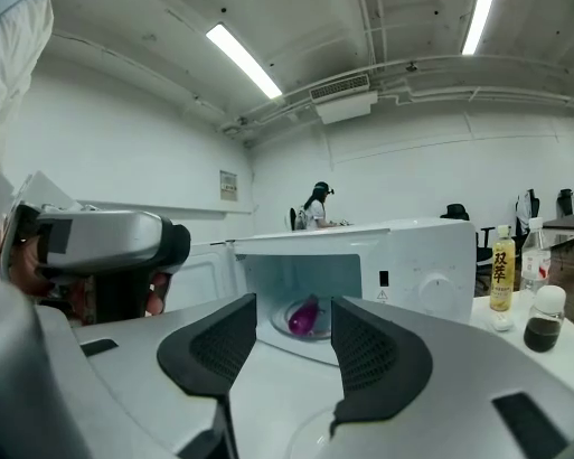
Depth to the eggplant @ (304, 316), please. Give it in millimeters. 311 millimeters
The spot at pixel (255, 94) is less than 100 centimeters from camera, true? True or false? false
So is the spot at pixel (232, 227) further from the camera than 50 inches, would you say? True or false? true
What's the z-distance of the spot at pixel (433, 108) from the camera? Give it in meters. 1.871 meters
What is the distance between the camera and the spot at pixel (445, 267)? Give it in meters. 0.134 meters
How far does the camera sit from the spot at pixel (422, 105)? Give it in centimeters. 195.5 centimeters
